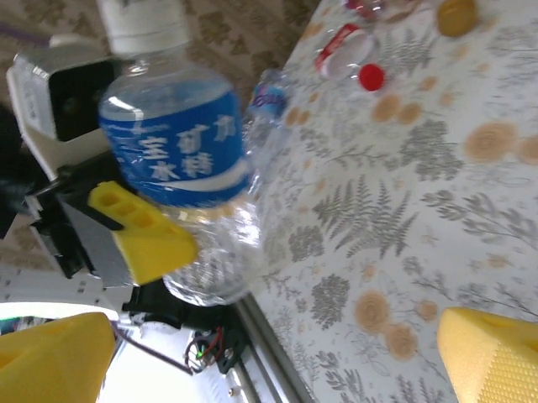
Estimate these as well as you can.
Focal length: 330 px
If the bottle at [171, 121] tows the red cap at [371, 75] behind it, which way is the pair heading in the image, left or right?
left
When the red cap at [371, 75] is pulled away from the bottle at [171, 121], which side of the red cap at [371, 75] goes first, left or right?
right
A time-of-flight sensor at the camera times light round trips. Which gives the shorter round trip: the bottle at [171, 121] or the red cap at [371, 75]?
the bottle
